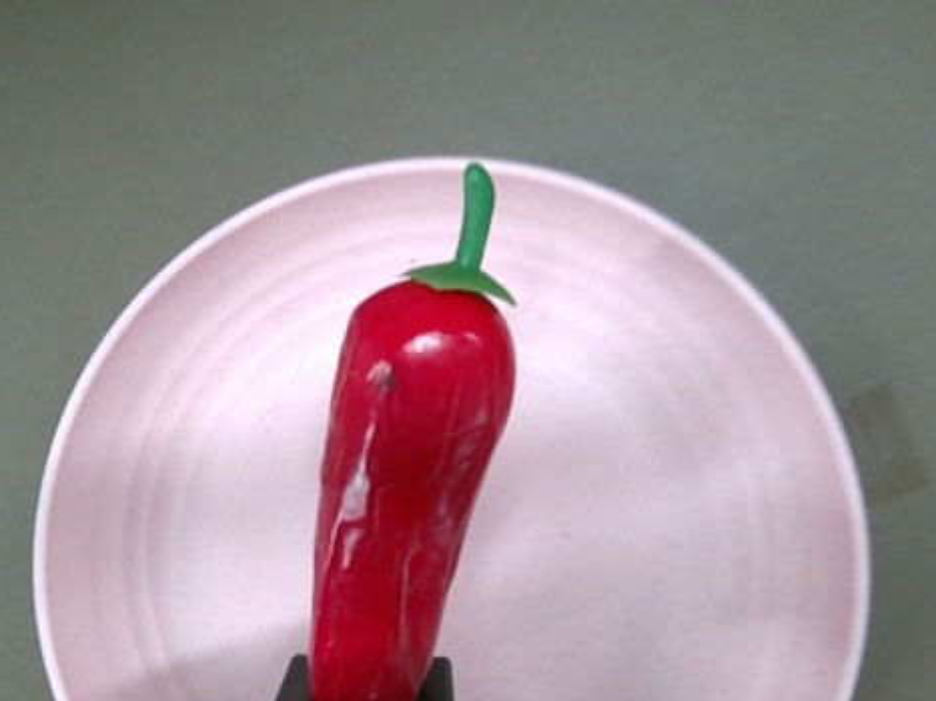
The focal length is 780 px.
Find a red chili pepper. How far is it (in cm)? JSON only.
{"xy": [421, 399], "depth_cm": 11.9}
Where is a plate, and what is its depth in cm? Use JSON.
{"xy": [658, 609], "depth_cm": 19.9}
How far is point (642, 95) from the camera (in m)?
0.202
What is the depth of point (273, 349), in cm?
20.1
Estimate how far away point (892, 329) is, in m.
0.200
